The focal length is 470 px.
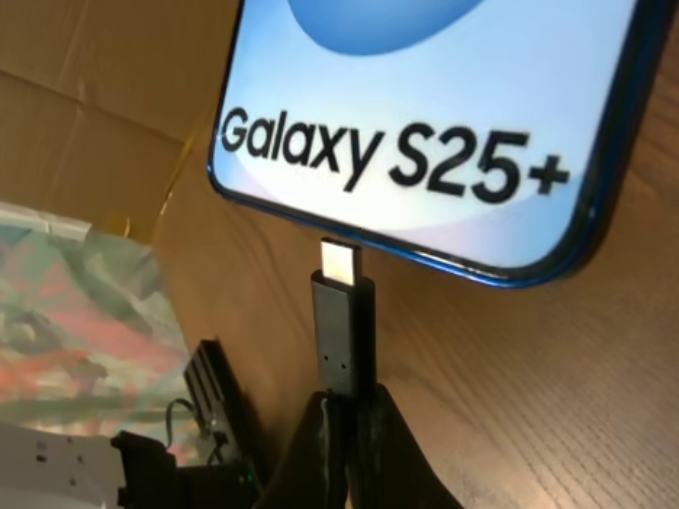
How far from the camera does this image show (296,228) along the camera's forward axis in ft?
1.74

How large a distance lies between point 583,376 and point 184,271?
0.59 metres

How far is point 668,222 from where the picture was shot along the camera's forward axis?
0.26 metres

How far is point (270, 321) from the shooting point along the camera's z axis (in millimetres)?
529

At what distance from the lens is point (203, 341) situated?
0.60 metres

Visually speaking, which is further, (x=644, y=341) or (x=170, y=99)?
(x=170, y=99)

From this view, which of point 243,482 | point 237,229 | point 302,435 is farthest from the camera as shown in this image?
point 237,229

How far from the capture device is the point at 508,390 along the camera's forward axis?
0.31 m

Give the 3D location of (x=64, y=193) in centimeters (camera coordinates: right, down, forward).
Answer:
(-45.8, -10.1, 77.4)

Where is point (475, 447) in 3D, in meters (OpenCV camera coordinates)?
(0.092, 0.131, 0.318)

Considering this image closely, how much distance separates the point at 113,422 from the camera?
3.471ft

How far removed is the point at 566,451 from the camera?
0.906 ft

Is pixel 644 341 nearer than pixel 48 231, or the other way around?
pixel 644 341

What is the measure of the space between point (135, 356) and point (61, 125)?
1.689 ft

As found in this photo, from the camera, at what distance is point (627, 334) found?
10.50 inches

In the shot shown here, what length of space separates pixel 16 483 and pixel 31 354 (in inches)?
29.38

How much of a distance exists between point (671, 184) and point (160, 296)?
35.95 inches

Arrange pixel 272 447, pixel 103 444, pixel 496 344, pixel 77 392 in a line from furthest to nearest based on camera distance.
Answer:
pixel 77 392, pixel 272 447, pixel 103 444, pixel 496 344

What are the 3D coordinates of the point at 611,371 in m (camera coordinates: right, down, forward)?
(0.155, 0.067, 0.268)

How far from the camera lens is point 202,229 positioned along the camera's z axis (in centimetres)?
71.3

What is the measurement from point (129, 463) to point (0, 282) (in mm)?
631

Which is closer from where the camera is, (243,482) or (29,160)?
(243,482)

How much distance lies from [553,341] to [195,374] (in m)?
0.44
